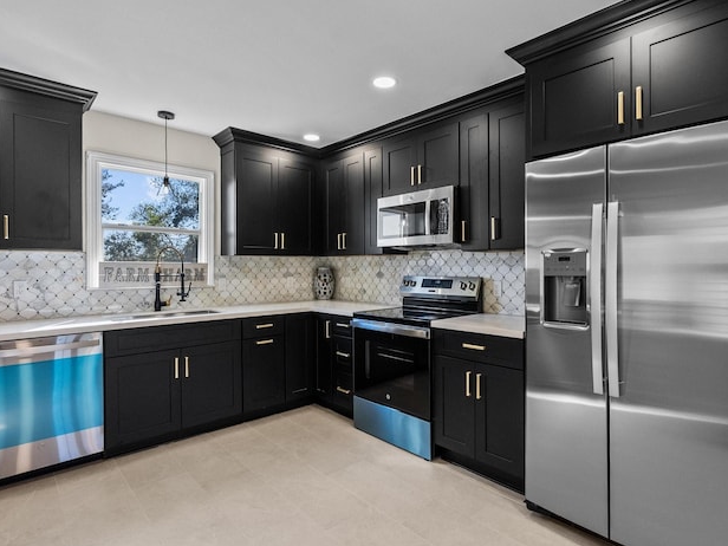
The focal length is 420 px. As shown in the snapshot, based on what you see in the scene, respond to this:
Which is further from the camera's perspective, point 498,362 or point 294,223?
point 294,223

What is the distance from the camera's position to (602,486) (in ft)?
6.55

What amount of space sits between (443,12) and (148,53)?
167cm

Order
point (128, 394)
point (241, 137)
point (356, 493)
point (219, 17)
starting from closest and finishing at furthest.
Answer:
point (219, 17) < point (356, 493) < point (128, 394) < point (241, 137)

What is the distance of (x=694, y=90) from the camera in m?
1.76

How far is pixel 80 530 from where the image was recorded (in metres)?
2.14

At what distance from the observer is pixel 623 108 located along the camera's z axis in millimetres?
1960

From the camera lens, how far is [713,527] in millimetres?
1680

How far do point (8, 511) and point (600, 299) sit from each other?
3.30 meters

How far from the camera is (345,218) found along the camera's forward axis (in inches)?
165

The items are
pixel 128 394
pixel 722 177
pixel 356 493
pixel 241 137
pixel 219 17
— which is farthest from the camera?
pixel 241 137

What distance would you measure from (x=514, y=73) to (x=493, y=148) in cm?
48

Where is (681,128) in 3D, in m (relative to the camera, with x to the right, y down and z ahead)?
(1.35, -0.62, 1.78)

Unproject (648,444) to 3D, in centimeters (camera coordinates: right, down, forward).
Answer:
(125, 76, 185)

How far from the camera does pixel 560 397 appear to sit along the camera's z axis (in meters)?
2.15

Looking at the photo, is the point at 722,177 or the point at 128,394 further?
the point at 128,394

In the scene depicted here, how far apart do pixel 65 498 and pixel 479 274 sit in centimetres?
311

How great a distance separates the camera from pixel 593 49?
2073mm

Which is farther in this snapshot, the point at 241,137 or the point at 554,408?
the point at 241,137

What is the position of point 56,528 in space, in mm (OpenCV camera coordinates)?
(-1571, 1306, 2154)

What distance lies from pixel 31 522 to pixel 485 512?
240cm

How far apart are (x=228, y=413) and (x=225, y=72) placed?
8.40 ft

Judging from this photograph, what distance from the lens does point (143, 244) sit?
369cm
